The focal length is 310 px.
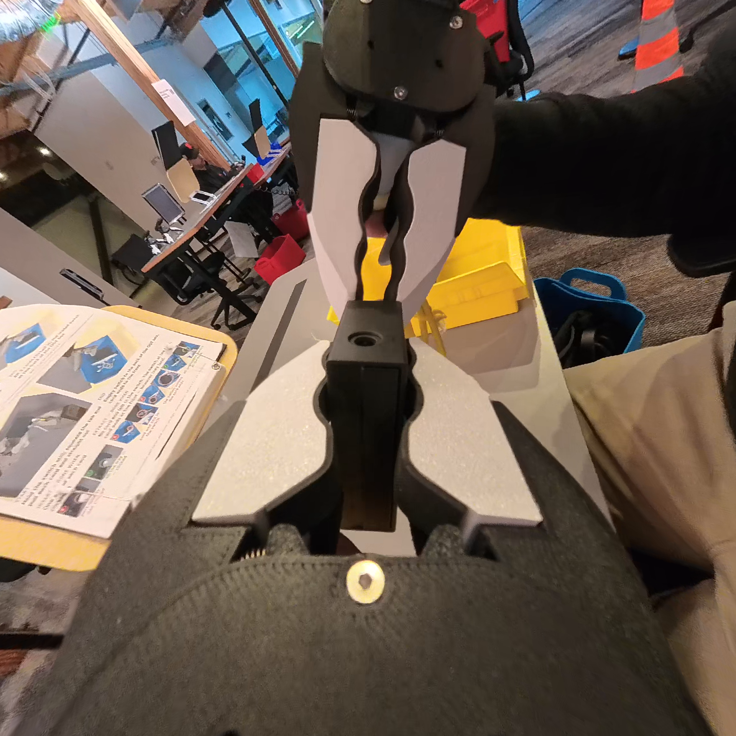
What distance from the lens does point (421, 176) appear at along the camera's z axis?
137mm

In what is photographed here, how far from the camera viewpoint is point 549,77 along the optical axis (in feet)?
8.359

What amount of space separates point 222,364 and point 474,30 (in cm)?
47.1

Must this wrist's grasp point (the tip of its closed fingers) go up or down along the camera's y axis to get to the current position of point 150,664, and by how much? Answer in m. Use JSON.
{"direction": "down", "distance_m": 0.050}

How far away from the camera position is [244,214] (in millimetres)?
3218

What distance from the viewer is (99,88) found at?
481.2 cm

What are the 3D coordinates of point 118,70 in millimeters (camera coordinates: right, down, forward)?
(-3961, -4720, 4897)

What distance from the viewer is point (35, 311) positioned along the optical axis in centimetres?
50.0

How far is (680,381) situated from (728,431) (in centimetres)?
6.5

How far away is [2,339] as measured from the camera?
0.466 m

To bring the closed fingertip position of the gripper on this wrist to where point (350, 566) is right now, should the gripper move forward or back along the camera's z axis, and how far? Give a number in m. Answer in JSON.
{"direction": "back", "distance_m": 0.092}

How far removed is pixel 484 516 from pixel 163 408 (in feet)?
1.573

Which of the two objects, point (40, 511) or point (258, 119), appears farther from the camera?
point (258, 119)

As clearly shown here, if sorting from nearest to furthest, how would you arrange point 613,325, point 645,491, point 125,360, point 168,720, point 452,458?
point 168,720
point 452,458
point 645,491
point 125,360
point 613,325

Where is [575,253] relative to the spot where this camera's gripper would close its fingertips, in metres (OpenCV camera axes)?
(0.908, -0.492, 1.208)

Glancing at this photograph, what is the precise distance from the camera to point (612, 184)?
0.245 meters

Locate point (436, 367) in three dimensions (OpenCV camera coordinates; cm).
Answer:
(2.4, 0.0, 10.7)

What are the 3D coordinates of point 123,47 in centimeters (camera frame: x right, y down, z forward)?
(-259.7, -340.8, 328.2)

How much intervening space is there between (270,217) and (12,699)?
4.098 metres

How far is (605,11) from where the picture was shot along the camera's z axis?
106.35 inches

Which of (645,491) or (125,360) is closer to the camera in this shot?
(645,491)

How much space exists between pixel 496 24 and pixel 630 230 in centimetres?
212.9

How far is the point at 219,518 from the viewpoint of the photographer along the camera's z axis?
0.062 m

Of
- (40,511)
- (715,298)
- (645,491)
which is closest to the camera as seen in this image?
(645,491)

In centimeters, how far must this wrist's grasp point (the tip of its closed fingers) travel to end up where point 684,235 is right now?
36.7

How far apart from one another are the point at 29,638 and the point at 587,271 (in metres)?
2.548

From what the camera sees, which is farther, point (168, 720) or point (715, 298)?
point (715, 298)
